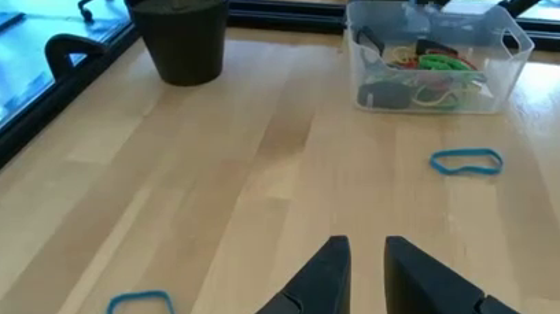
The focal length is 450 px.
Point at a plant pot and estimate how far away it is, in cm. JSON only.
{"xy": [180, 30], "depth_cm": 49.9}
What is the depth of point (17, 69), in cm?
242.5
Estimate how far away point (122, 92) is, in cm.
54.7
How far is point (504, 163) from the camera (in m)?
0.45
